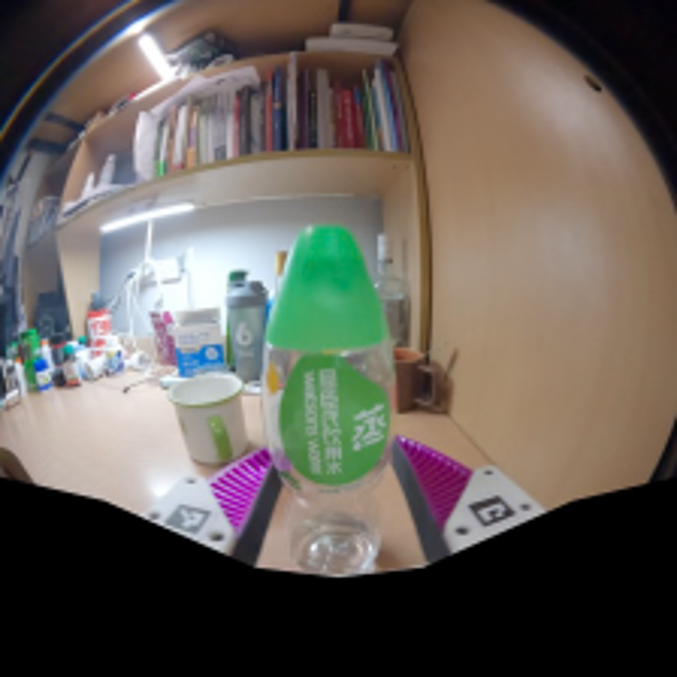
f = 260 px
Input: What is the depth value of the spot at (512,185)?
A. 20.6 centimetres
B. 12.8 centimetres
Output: A
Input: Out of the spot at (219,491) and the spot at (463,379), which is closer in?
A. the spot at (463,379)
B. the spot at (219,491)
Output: B
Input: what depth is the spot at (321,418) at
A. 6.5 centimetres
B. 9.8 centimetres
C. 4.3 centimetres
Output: B
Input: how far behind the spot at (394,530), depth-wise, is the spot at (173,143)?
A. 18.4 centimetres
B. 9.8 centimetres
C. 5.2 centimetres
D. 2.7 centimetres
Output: A
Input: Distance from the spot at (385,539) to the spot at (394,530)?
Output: 1.5 centimetres
